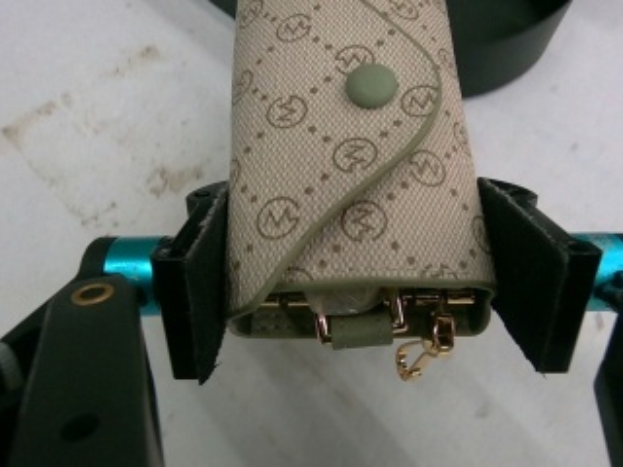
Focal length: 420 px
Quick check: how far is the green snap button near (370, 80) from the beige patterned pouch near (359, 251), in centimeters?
3.8
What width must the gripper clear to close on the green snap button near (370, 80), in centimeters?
1.1
